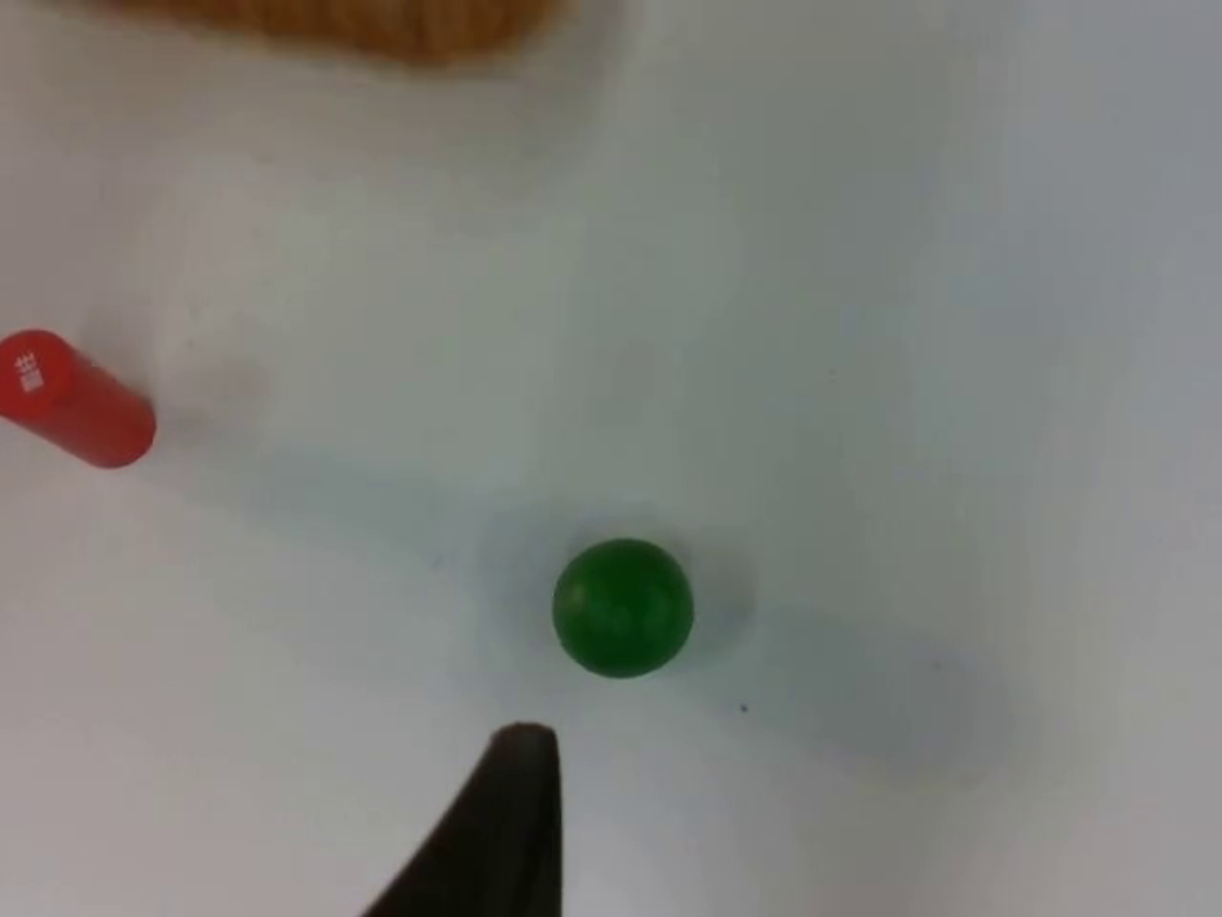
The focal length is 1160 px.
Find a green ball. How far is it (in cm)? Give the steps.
Pixel: (625, 608)
Edges: (552, 609), (694, 609)
Apparent span = 694 − 552 = 142 px
Real span ≈ 4.4 cm
Depth = focal length × real span / apparent span = 1160 × 4.4 / 142 = 35.9 cm
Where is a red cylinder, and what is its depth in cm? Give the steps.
Pixel: (75, 402)
Edges: (49, 443), (91, 363)
Apparent span = √((91 − 49)² + (443 − 363)²) = 90 px
Real span ≈ 2.8 cm
Depth = focal length × real span / apparent span = 1160 × 2.8 / 90 = 36.1 cm
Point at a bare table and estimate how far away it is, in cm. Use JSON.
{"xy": [917, 287], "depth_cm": 41.4}
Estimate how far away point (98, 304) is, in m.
0.421
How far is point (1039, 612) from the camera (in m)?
0.383
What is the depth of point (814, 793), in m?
0.370
